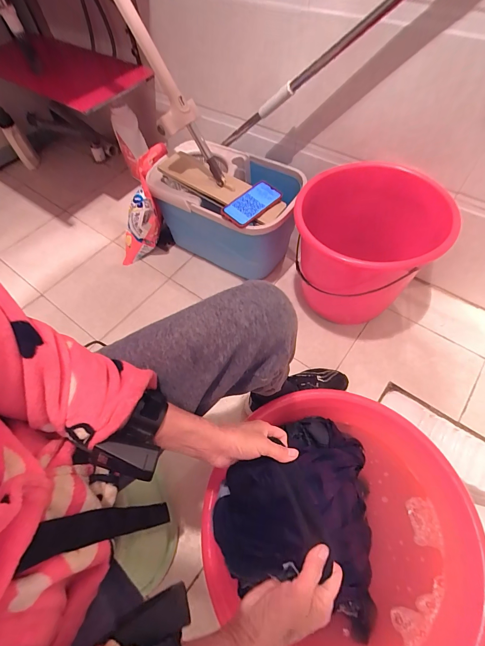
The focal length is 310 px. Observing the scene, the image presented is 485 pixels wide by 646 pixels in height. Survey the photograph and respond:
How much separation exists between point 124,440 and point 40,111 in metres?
1.746

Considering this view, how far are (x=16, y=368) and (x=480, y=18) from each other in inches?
33.81

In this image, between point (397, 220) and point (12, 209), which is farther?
point (12, 209)

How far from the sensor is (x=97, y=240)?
1.209m

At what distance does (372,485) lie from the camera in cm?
64.0

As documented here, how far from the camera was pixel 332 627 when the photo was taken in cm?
52.9

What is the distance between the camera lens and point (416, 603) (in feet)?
1.758

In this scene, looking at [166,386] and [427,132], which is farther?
[427,132]

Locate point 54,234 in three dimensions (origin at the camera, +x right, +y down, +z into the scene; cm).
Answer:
(-77.2, -36.4, 126.8)

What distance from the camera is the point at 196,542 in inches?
25.83

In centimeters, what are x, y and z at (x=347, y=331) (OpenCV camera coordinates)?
(31.1, 2.5, 91.0)

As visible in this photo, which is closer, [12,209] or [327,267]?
[327,267]

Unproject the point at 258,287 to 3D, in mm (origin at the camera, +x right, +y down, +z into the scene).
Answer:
(20, -44, 378)

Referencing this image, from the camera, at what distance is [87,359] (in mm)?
348

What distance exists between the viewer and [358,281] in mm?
683

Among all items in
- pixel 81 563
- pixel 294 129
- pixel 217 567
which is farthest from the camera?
pixel 294 129

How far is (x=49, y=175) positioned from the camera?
4.821 feet

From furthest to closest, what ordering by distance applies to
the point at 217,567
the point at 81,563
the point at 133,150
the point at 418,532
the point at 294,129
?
1. the point at 133,150
2. the point at 294,129
3. the point at 418,532
4. the point at 217,567
5. the point at 81,563

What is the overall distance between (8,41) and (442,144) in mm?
1381

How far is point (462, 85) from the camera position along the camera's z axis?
24.31 inches

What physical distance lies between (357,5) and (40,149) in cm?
150.9

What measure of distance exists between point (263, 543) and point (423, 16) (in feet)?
3.177

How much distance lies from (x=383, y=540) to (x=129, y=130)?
4.745 feet
